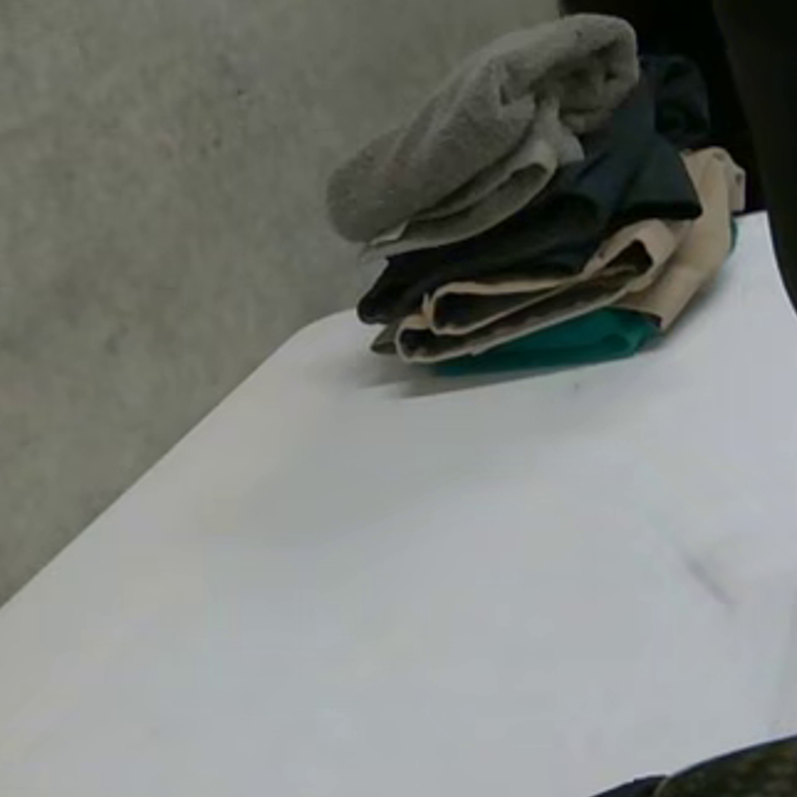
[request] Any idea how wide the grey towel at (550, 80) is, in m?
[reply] Side to side, the width of the grey towel at (550, 80) is about 0.090 metres.
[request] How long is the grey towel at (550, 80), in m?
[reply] The overall length of the grey towel at (550, 80) works out to 0.234 metres.
